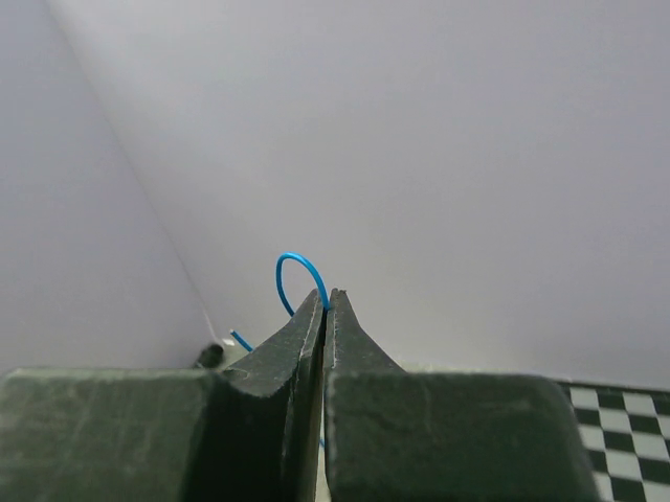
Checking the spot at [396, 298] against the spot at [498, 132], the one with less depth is the spot at [498, 132].
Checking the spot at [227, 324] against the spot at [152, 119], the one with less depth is the spot at [152, 119].
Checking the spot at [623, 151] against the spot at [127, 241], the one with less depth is the spot at [623, 151].
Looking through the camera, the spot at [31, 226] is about 28.0 inches away.
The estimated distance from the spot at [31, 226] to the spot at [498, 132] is 30.7 inches.
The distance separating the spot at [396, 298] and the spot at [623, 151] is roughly 16.6 inches.
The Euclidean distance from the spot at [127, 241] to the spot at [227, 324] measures 12.4 inches.
